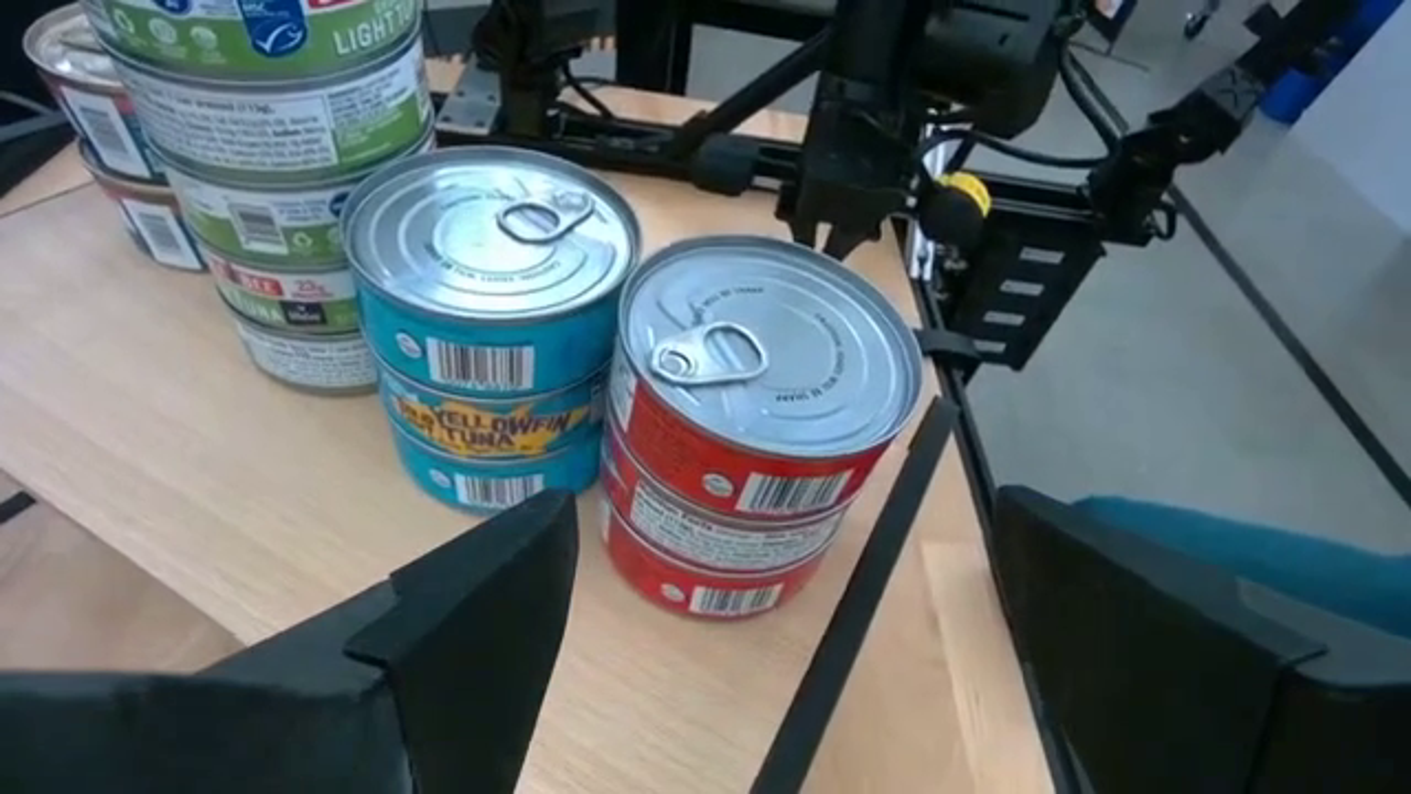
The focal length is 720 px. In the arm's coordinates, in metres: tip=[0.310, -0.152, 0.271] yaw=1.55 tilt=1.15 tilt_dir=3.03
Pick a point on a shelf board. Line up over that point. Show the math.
Shelf board: pixel (177, 486)
Going straight down, the gripper lands: below the image
Offset right in the image ≈ -0.174 m
Offset up in the image ≈ 0.090 m
Image right, in the arm's axes = (cos(yaw), sin(yaw)) = (cos(1.55), sin(1.55)) = (0.021, 1.000)
Image up, in the arm's axes = (-sin(yaw), cos(yaw)) = (-1.000, 0.021)
Move = offset right × image right + offset up × image up = -0.174 × (0.021, 1.000) + 0.090 × (-1.000, 0.021) = (-0.094, -0.172) m
New position = tip + move = (0.310, -0.152) + (-0.094, -0.172) = (0.216, -0.324) m
Distance to move = √((-0.094)² + (-0.172)²) = 0.196 m
Lined up already (within 0.02 m)? 0.196 ≥ 0.02, so no
